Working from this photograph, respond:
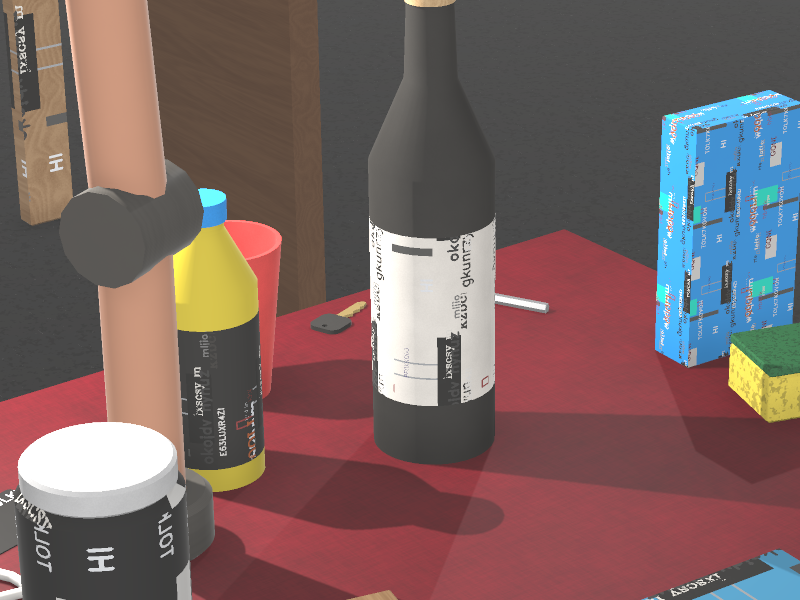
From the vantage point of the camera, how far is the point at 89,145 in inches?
49.62

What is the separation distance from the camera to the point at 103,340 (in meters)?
1.309

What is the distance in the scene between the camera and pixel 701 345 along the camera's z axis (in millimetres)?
1574

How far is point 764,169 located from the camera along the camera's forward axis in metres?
1.551

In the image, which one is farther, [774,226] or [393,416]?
[774,226]

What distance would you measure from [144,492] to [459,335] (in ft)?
0.992

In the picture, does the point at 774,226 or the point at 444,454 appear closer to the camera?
the point at 444,454

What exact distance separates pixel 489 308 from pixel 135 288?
24.9 cm

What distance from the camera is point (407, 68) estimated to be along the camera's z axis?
1.384 m

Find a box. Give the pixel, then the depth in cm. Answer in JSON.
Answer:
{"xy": [726, 223], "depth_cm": 154.9}

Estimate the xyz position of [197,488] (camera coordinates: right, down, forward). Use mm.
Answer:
(-116, 108, 1357)

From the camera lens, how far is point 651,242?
399.8 centimetres

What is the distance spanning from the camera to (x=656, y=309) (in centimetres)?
158.8

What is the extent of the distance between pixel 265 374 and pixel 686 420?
0.272m

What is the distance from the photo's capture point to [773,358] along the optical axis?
1.497m

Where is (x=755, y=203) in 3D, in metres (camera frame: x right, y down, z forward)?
(0.234, -0.063, 1.557)

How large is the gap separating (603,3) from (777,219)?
3.755m

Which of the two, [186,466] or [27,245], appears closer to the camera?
[186,466]

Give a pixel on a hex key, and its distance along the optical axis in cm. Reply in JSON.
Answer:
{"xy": [521, 303], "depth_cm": 166.5}
